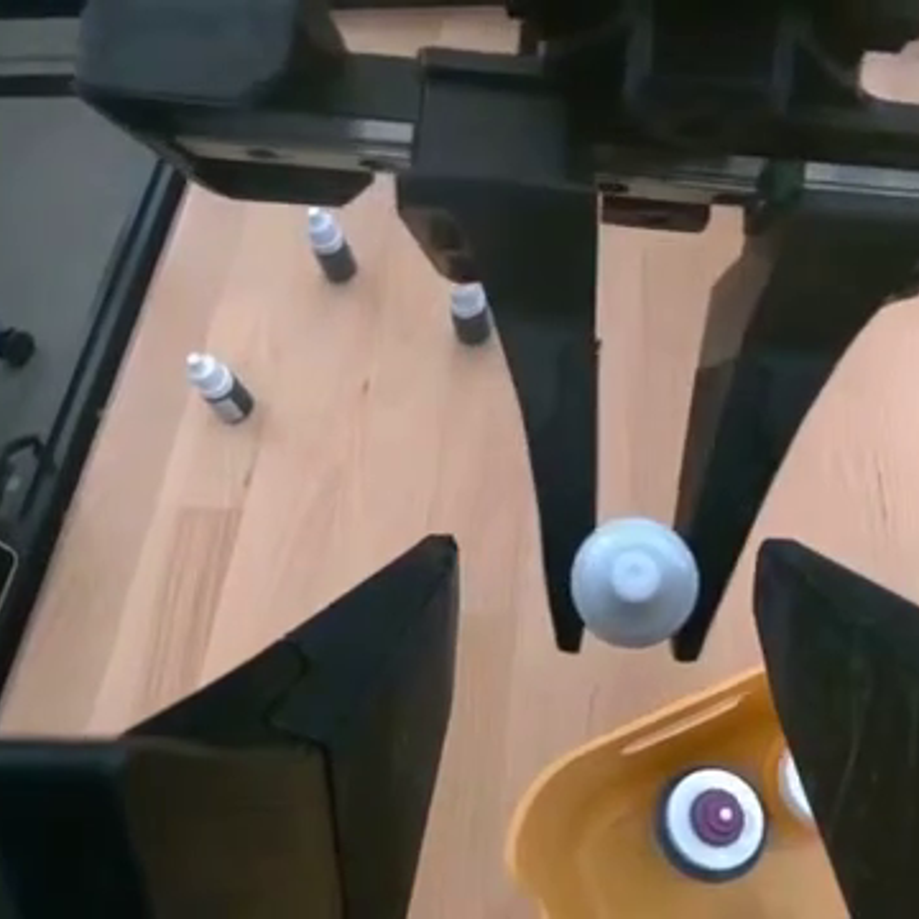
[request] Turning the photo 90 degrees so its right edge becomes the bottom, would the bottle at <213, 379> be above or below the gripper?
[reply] Above.
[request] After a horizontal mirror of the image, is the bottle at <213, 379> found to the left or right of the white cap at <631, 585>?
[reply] Right.
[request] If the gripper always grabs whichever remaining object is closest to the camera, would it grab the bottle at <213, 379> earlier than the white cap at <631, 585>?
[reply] No.
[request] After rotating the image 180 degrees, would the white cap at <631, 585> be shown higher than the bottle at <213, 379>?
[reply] Yes.
